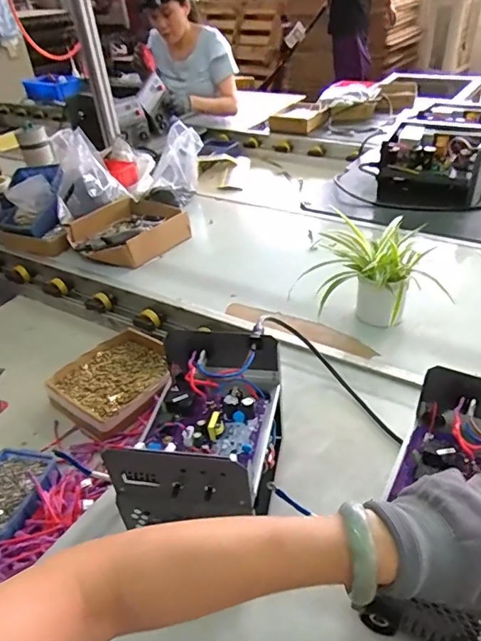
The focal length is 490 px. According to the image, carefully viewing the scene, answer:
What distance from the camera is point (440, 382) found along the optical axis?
528 millimetres

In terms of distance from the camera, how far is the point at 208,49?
221.7 cm

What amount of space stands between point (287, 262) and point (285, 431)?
84.9 cm

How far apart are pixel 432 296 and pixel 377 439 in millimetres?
386

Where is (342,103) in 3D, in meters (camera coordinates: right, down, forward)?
(0.437, -0.907, 2.113)

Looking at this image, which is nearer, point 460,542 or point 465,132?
point 460,542

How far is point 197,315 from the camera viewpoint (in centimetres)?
102.3

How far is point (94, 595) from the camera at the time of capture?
0.308 metres

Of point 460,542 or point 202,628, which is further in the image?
point 202,628

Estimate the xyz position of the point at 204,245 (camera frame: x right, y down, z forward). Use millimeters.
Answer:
(-108, -225, 1526)

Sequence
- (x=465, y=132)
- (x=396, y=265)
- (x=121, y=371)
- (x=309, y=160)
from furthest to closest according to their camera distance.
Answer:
(x=309, y=160)
(x=465, y=132)
(x=121, y=371)
(x=396, y=265)

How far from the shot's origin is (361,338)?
3.013ft

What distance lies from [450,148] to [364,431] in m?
0.953

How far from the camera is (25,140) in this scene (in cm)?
180.0

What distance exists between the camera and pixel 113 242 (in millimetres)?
1219

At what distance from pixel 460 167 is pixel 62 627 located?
55.17 inches

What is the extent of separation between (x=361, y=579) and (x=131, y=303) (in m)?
0.919

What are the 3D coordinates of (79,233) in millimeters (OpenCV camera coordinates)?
(-425, -228, 1343)

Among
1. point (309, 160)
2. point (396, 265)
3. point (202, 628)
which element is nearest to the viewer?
point (202, 628)

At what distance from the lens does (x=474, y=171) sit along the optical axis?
1257mm

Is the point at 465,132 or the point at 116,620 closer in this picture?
the point at 116,620

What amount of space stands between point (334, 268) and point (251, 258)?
0.613 m

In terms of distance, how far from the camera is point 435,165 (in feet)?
4.376
